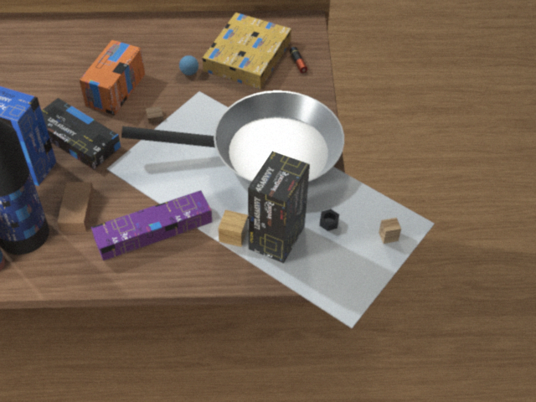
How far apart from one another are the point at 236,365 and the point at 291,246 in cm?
85.7

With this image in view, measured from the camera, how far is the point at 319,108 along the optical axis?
1.49 meters

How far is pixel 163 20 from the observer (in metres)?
1.72

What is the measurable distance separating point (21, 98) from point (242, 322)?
1053 mm

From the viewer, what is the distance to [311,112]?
4.939ft

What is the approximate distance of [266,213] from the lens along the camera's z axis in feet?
4.04

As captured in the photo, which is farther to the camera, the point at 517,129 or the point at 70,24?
the point at 517,129

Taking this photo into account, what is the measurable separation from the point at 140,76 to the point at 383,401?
105.6 centimetres

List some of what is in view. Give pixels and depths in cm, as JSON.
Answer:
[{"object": "pan", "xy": [265, 132], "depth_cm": 149.8}, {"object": "box", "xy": [79, 134], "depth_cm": 145.0}]

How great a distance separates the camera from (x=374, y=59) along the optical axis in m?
2.87

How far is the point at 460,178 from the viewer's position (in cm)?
251.3

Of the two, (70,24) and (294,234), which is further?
(70,24)

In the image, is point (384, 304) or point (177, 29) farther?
point (384, 304)

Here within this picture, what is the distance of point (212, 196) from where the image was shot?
140.3 centimetres

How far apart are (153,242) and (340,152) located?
0.37 meters

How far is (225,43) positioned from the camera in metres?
1.61

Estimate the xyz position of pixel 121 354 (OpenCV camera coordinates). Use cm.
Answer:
(-39.4, 41.4, 210.6)

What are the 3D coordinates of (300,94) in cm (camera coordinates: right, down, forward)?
(6.2, -20.6, 150.7)
